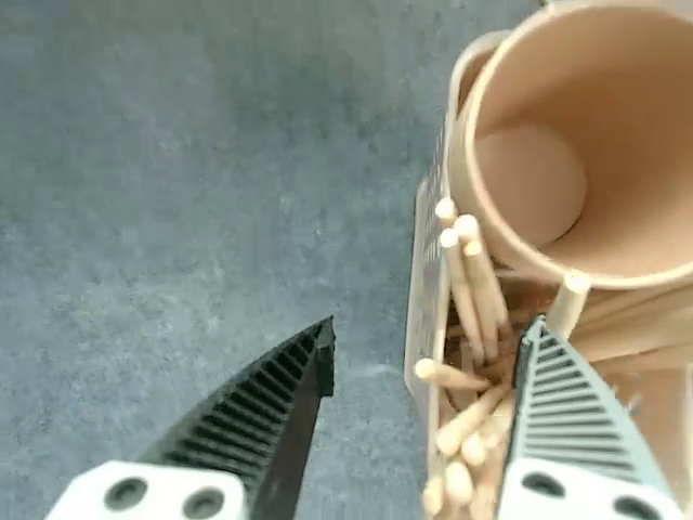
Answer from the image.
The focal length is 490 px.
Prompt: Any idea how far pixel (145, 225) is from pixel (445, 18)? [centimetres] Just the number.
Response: 22.9

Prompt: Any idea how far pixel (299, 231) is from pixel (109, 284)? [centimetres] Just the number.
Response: 12.2

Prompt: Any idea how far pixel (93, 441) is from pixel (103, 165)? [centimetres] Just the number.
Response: 17.1

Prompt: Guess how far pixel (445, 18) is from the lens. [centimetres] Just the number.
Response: 31.1

